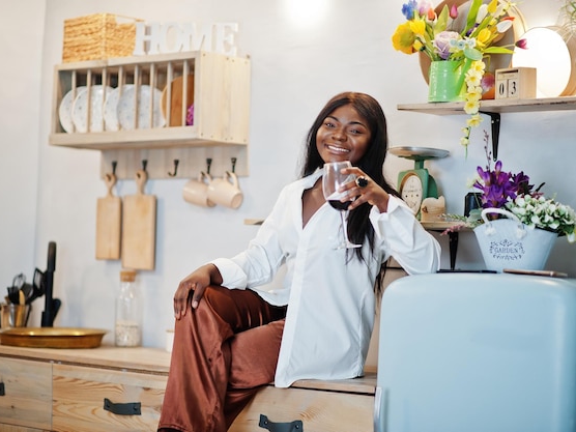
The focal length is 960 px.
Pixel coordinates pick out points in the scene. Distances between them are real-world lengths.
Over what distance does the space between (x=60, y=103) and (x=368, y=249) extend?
160cm

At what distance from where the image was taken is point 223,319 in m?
2.83

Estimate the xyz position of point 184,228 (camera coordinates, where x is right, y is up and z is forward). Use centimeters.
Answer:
(-41, -5, 380)

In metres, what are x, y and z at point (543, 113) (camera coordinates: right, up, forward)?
(0.80, 0.32, 2.98)

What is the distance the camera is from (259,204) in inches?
142

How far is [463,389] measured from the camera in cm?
238

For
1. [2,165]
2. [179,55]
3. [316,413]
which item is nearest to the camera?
[316,413]

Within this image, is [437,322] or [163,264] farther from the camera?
[163,264]

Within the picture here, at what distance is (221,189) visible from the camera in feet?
11.9

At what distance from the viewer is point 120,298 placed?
385 cm

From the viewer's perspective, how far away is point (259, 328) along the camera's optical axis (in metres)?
2.87

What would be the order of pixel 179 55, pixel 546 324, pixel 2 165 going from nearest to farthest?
pixel 546 324 → pixel 179 55 → pixel 2 165

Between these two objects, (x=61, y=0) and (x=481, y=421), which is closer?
(x=481, y=421)

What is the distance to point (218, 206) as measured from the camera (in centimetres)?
372

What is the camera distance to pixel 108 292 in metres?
4.02

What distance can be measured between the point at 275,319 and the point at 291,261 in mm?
218

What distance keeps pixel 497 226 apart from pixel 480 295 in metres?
0.34

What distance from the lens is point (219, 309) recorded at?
9.29 ft

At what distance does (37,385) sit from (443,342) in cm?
167

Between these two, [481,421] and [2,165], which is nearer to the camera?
[481,421]

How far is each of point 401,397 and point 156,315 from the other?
5.22ft

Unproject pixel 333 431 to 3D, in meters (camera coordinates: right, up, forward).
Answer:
(0.13, -0.62, 2.73)

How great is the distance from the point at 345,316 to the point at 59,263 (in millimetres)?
1794
